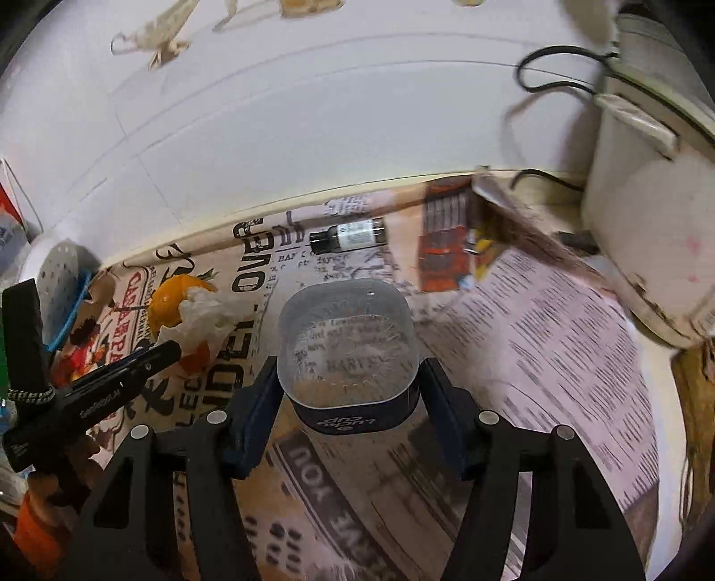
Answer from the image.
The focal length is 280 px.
Q: Work out whether the small dark bottle or point column 555, row 309 is the more distant one. If it isn't there, say null.
A: the small dark bottle
Q: From the camera, how far is point column 156, row 104?
A: around 18.9 centimeters
